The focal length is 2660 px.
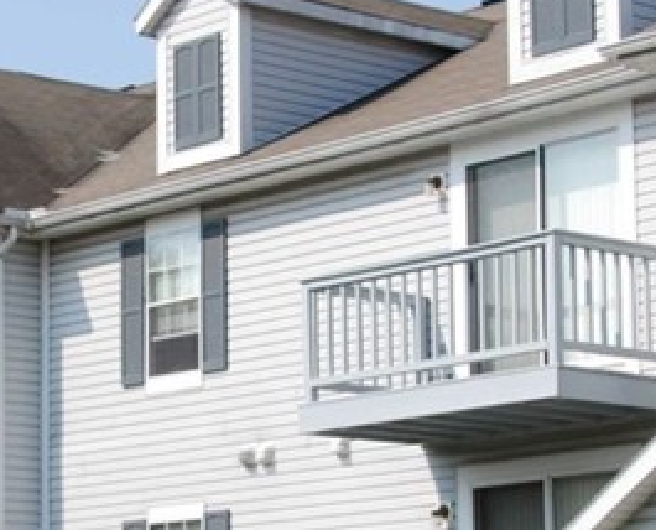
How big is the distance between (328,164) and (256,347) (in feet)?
6.77

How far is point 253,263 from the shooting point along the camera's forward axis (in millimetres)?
26285

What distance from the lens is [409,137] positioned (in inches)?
959

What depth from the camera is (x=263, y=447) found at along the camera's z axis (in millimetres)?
25888

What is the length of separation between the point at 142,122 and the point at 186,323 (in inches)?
231

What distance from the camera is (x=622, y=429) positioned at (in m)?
22.5

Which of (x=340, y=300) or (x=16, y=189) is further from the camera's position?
(x=16, y=189)

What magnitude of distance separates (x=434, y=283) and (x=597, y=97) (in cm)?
220

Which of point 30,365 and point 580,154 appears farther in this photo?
point 30,365

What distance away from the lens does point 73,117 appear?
3233 centimetres

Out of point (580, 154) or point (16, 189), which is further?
point (16, 189)

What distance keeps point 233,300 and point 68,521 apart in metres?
3.39

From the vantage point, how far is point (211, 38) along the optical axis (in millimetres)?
27632

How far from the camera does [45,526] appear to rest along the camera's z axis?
2827 centimetres

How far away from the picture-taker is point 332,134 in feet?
85.3

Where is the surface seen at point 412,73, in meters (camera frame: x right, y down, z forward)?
(0.88, -2.00, 28.05)

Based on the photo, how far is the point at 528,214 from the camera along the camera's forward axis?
2361 cm

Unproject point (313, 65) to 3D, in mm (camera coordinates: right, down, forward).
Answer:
(-155, -2062, 27758)

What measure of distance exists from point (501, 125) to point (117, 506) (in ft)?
21.3

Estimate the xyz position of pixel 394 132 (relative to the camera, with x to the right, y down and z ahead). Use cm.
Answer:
(61, -121, 2442)

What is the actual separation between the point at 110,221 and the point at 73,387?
1.90m
